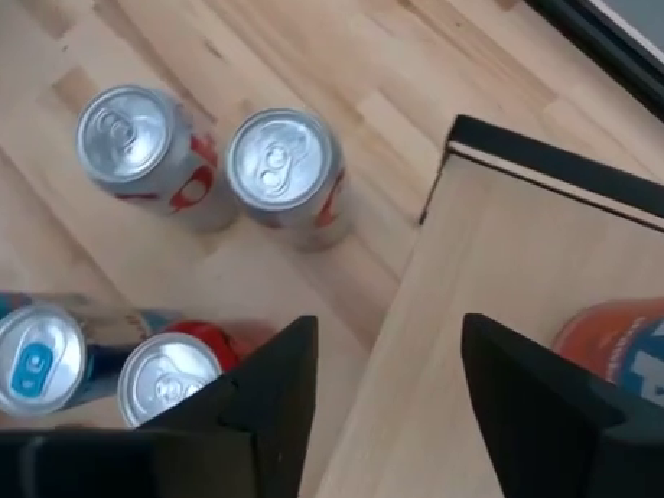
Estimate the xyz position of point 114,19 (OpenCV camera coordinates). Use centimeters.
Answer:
(-18.3, -19.4, 40.2)

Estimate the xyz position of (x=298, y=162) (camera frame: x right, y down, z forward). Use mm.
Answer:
(-17, -44, 238)

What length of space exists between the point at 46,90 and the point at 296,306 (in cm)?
28.0

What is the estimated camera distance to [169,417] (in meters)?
0.062

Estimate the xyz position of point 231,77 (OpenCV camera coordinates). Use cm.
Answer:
(-8.1, -13.9, 38.2)

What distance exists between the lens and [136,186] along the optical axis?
0.250m

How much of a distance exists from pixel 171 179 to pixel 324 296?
143 mm

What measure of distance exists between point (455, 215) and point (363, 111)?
0.192 meters

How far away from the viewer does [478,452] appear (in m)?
0.186

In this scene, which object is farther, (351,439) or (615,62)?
(615,62)

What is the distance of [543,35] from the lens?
1.169ft

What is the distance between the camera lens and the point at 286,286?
0.354 m

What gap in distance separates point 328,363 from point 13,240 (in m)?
0.273

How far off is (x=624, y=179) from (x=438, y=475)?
0.437 ft

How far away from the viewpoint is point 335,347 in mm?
343

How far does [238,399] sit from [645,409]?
5.6 cm

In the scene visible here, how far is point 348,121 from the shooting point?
0.365 m

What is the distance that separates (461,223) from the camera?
0.198m

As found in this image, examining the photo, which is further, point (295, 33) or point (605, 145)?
point (295, 33)

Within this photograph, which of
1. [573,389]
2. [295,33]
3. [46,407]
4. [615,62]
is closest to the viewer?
[573,389]

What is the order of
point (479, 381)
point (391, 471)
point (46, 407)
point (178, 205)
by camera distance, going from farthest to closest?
point (178, 205) → point (46, 407) → point (391, 471) → point (479, 381)

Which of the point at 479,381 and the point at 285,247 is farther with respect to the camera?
the point at 285,247

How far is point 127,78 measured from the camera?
1.288ft
